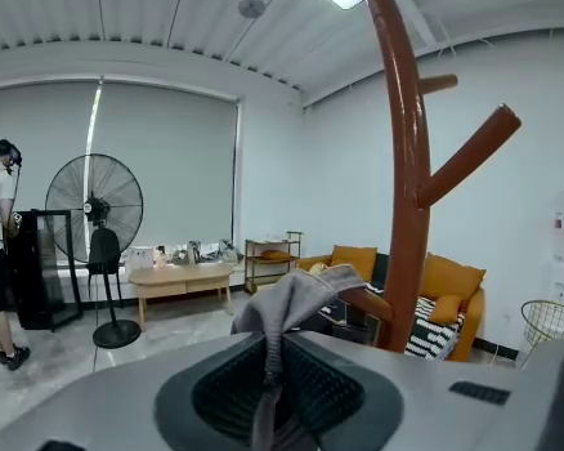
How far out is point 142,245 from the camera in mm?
1886

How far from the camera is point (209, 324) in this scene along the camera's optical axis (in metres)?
1.59

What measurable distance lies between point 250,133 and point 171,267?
6.214ft

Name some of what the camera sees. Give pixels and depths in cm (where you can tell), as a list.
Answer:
- grey cloth (303, 291)
- coat stand (406, 166): 15.2 cm

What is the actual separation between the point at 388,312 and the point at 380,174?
217.6 centimetres

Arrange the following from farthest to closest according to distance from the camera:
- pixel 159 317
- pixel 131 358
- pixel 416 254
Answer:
pixel 159 317 > pixel 131 358 > pixel 416 254

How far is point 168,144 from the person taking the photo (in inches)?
78.09

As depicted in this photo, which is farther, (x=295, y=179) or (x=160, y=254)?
(x=295, y=179)

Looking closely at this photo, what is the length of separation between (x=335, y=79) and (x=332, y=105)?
1.150 feet

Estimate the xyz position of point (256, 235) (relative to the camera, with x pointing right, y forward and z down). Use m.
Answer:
(-0.328, 2.520, 0.126)

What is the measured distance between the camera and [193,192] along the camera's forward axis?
2.21m

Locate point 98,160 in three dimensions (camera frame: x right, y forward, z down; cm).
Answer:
(-130.9, 104.1, -49.4)

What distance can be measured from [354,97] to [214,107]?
1.80m

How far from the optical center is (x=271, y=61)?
6.687 ft

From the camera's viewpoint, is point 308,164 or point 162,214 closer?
point 162,214

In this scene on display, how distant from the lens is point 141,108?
5.753 ft

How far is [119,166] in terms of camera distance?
109.3cm

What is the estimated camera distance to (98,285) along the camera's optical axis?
1.46 metres
